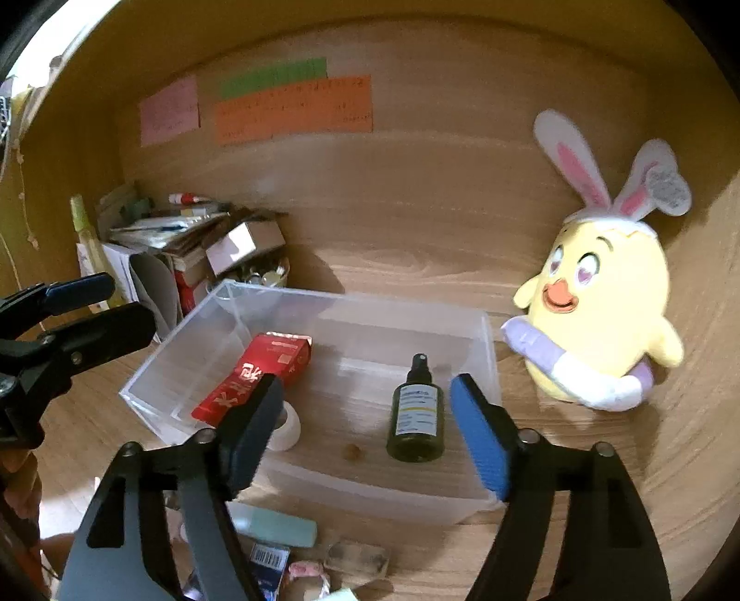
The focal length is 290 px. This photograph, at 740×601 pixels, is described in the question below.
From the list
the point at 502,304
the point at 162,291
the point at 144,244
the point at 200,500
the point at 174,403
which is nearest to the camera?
the point at 200,500

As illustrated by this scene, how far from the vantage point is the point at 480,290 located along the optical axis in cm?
33.4

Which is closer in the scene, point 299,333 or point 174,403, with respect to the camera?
point 174,403

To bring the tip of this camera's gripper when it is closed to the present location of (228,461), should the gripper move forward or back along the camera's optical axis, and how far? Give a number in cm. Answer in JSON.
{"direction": "back", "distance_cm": 6.8}

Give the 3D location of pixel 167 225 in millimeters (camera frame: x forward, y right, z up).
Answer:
(267, -232, 95)

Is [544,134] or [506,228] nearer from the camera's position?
[544,134]

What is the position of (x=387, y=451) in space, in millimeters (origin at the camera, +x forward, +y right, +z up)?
(192, 17, -107)

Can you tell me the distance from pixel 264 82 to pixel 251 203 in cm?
16.3

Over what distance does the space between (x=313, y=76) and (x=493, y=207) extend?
0.245m

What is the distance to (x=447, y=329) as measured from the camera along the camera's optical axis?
0.247 metres

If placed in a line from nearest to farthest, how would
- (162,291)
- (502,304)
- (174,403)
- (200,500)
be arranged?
(200,500), (174,403), (162,291), (502,304)

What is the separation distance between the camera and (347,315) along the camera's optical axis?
0.856 feet

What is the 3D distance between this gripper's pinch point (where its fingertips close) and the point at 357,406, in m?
0.127

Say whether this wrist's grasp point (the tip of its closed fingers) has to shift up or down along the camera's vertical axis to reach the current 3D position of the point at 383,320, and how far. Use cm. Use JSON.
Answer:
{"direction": "up", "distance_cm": 2.5}

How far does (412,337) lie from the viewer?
10.27 inches

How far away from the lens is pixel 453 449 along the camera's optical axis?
204 mm

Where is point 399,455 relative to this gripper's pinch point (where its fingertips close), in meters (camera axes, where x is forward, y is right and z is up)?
(0.059, 0.025, -0.073)

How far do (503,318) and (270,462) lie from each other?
1.047 feet

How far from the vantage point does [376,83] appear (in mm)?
228

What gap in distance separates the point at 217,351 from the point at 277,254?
0.490ft

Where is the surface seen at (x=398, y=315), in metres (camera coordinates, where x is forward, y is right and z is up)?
(0.249, 0.030, -0.008)

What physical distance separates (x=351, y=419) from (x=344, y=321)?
90mm

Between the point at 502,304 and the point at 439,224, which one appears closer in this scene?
the point at 439,224

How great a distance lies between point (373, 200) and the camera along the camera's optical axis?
1.006 feet

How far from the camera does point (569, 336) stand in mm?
181

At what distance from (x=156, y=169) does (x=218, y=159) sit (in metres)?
0.148

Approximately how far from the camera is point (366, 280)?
366 mm
